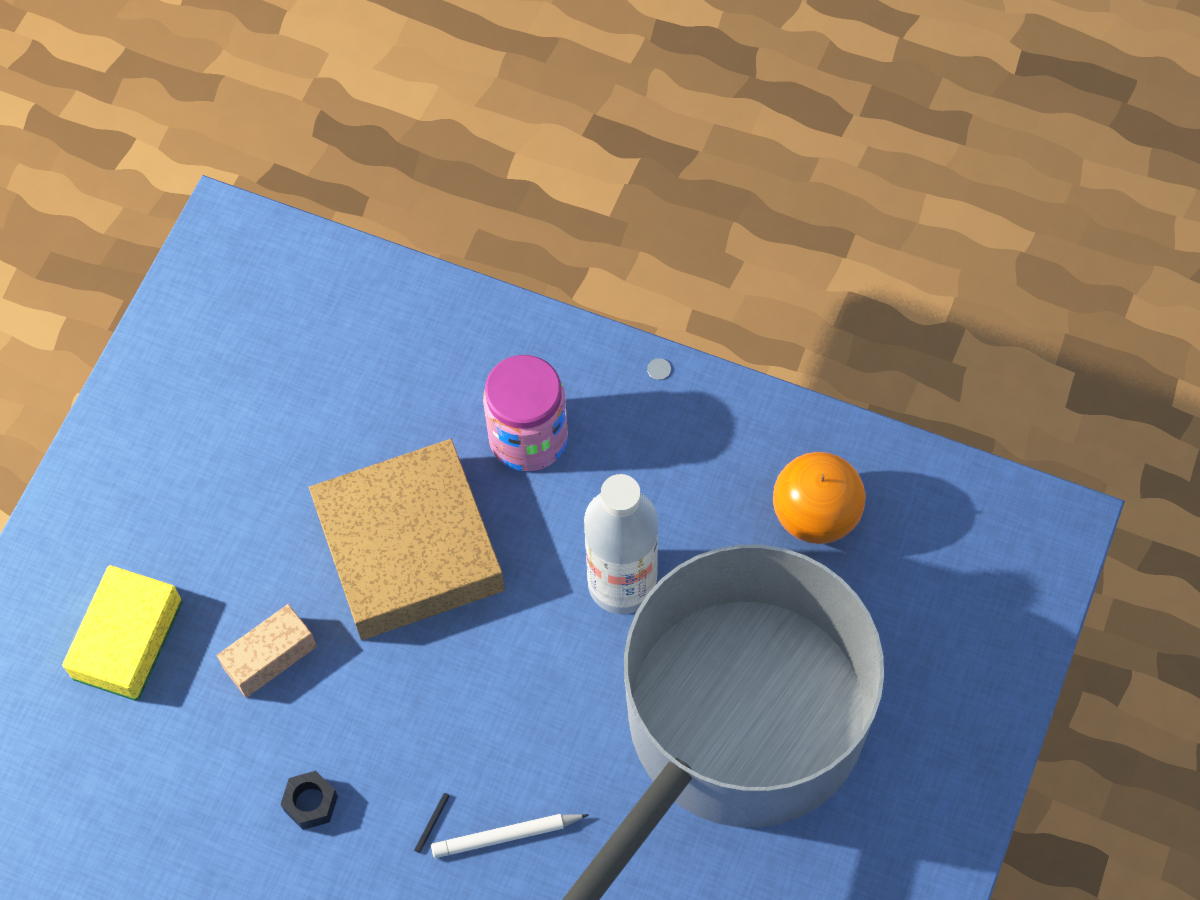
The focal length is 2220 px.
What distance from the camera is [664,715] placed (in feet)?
5.92

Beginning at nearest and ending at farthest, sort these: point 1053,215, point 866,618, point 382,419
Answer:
point 866,618
point 382,419
point 1053,215

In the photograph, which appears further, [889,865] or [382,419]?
[382,419]

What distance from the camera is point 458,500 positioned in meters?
1.84

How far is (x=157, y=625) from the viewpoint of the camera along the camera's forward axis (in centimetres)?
181.1

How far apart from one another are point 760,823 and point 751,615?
179mm

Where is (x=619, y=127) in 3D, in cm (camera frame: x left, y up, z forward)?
(-2.5, 41.3, 284.1)

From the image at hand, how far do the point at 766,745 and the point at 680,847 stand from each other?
0.11 metres

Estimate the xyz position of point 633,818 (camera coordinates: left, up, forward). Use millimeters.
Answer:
(-25, -273, 1645)

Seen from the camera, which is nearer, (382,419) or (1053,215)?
(382,419)

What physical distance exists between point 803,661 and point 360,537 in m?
0.38

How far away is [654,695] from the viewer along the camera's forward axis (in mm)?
1810

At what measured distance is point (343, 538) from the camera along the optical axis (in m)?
1.83

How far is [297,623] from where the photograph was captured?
1811 millimetres

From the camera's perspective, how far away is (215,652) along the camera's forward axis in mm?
1837

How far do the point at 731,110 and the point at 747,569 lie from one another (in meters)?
1.19

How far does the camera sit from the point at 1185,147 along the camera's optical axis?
2814mm
